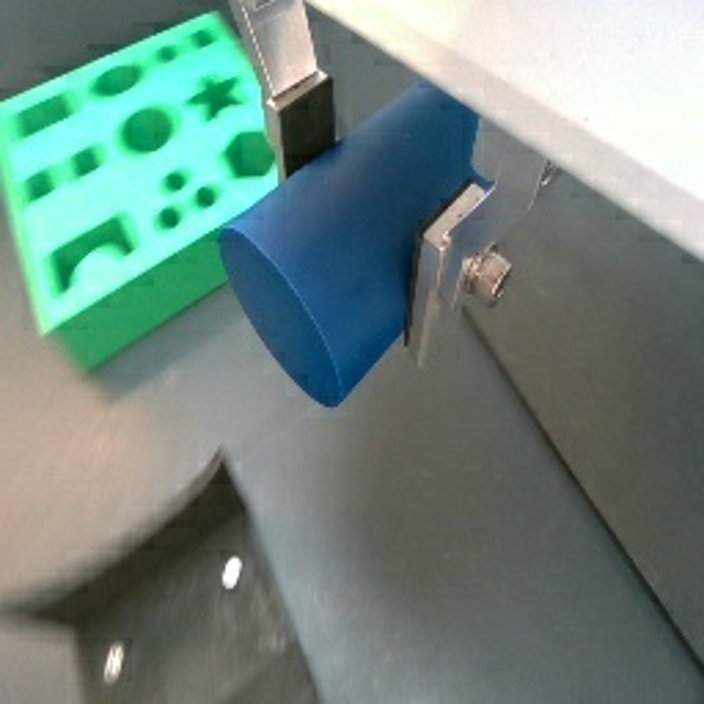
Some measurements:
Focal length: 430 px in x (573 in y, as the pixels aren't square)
> What's the depth of point (672, 471) in this frame?
Options: 5 inches | 10 inches
10 inches
> What's the depth of point (240, 75) in this frame?
Options: 24 inches | 17 inches
17 inches
> I'm trying to figure out if point (152, 298) or point (430, 287) is closer to the camera. Which?
Options: point (152, 298) | point (430, 287)
point (430, 287)
